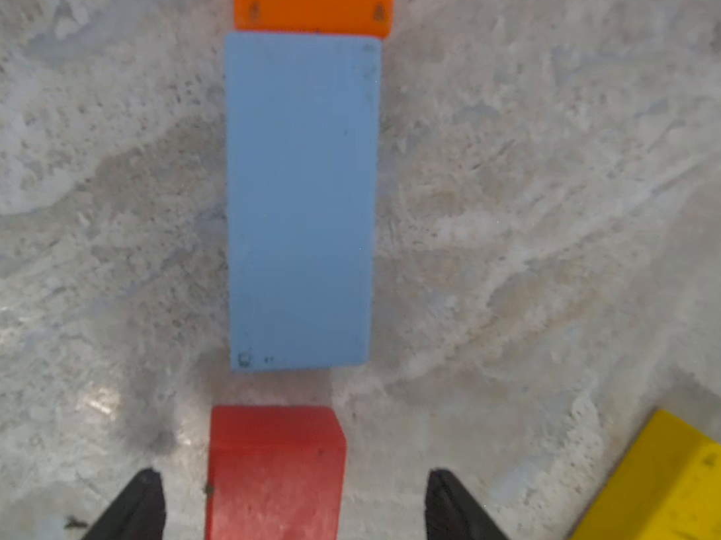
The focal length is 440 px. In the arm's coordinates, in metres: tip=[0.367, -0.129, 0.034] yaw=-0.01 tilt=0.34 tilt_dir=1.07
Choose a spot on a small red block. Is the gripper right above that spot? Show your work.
Small red block: at (274, 518)
Going straight down, the gripper lands at: (297, 483)
Gap right in the picture: about -0.005 m
Gap up in the picture: about -0.008 m
Picture right, in the arm's axes = (cos(yaw), sin(yaw)) = (cos(-0.01), sin(-0.01)) = (1.000, -0.010)
Picture up, in the arm's axes = (-sin(yaw), cos(yaw)) = (0.010, 1.000)
Move = gap right * picture right + gap up * picture up = -0.005 * (1.000, -0.010) + (-0.008) * (0.010, 1.000) = (-0.005, -0.008) m
Goal = tip + move = (0.367, -0.129) + (-0.005, -0.008) = (0.362, -0.137) m
Distance to move = sqrt((-0.005)^2 + (-0.008)^2) = 0.009 m
Lined up (within 0.02 m)? 0.009 < 0.02, so yes
